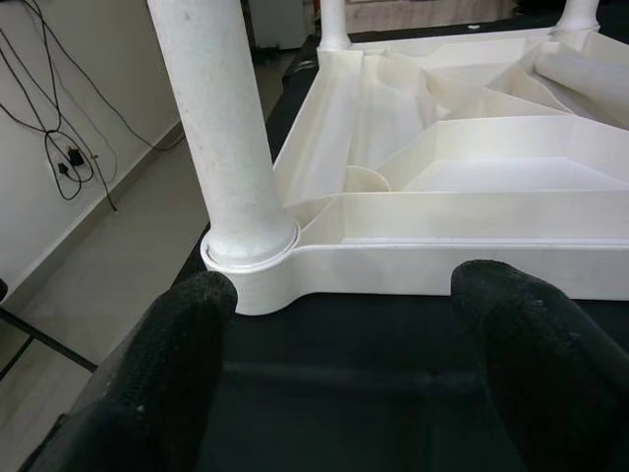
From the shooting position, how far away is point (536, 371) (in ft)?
0.226

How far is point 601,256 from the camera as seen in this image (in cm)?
18.2

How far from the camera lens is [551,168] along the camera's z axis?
283 millimetres

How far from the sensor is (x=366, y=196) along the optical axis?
0.730 feet

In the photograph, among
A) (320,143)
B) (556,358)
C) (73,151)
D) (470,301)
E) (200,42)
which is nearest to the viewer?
(556,358)

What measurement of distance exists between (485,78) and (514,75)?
5.5cm

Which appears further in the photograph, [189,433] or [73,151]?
[73,151]

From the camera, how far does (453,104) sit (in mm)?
360

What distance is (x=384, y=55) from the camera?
471 mm

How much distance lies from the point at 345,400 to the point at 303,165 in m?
0.180

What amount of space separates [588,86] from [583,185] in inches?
5.72

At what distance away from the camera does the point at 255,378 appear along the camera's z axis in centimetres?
18.1

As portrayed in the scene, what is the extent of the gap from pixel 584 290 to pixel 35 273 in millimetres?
1463

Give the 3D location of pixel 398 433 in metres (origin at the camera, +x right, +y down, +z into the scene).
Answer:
(0.034, 0.081, 0.169)

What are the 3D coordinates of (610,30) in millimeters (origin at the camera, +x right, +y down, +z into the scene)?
(379, -268, 522)

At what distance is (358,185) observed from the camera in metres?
0.254

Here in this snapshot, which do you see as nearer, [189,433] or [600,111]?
[189,433]

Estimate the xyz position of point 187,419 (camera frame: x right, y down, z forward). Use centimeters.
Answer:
(-2.2, 3.1, 6.9)

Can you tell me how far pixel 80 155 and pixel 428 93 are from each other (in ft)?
4.703

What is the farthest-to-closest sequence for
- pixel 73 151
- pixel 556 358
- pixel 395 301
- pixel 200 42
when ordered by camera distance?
pixel 73 151, pixel 395 301, pixel 200 42, pixel 556 358

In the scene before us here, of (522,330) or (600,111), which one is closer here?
(522,330)

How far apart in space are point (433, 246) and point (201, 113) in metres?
0.114

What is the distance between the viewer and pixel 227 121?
0.509 feet
